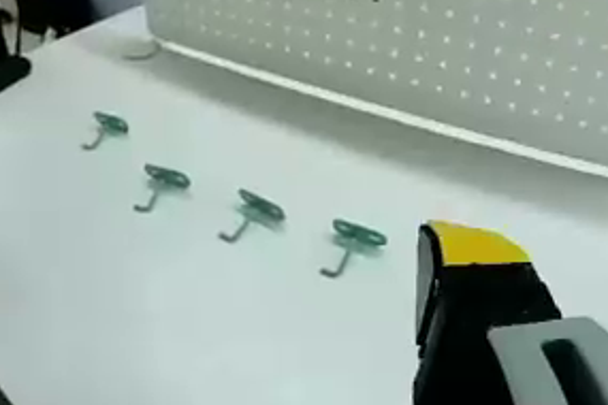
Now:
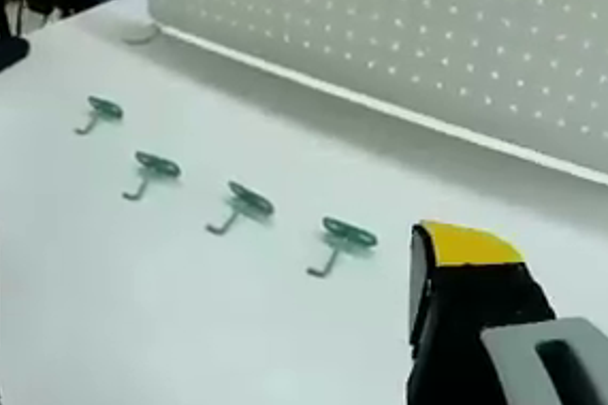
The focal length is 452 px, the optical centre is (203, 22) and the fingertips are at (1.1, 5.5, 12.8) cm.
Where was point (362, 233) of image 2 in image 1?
[372, 233]
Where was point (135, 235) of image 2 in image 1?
[146, 247]
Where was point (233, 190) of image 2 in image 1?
[243, 198]
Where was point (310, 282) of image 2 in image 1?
[321, 284]
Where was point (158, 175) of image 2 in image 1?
[168, 187]
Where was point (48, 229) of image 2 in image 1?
[56, 244]
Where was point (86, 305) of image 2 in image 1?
[100, 317]
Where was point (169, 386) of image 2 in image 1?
[188, 393]
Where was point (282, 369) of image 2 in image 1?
[299, 370]
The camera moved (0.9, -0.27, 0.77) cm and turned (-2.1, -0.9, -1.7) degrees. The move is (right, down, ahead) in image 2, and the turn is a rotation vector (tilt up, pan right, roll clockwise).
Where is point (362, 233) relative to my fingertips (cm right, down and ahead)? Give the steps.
Same point in image 1: (372, 233)
Lens distortion: too large to triangulate
Estimated depth ≈ 28.1 cm
Right of the camera ≈ 11.3 cm
Down from the camera ≈ 15.0 cm
From the fingertips = (right, down, depth) − fingertips = (11.3, 15.0, 28.1) − (1.1, 5.5, 12.8) = (10.2, 9.5, 15.3) cm
Would closing now pinch that exact spot? no
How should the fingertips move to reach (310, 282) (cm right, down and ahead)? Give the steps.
Same point in image 1: (321, 284)
Lens distortion: too large to triangulate
Estimated depth ≈ 26.3 cm
Right of the camera ≈ 7.3 cm
Down from the camera ≈ 17.6 cm
From the fingertips = (right, down, depth) − fingertips = (7.3, 17.6, 26.3) − (1.1, 5.5, 12.8) = (6.2, 12.1, 13.5) cm
Would closing now pinch that exact spot? no
